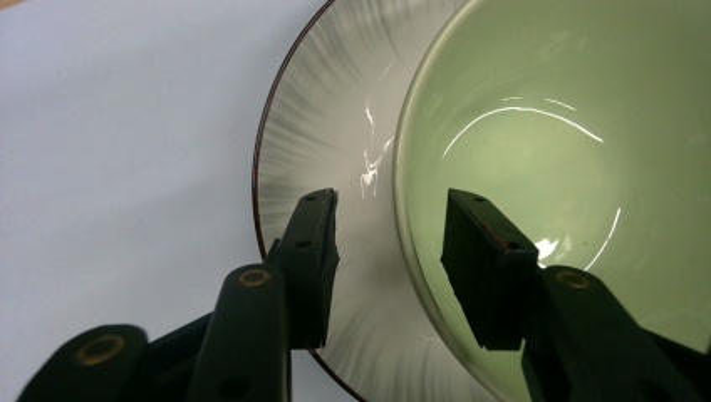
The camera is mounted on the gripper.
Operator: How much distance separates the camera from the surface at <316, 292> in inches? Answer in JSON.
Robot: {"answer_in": 3}
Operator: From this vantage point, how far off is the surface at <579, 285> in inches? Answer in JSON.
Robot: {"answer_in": 3}
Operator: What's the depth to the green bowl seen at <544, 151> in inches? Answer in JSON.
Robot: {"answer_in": 8}
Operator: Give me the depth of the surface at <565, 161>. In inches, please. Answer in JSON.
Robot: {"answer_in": 8}
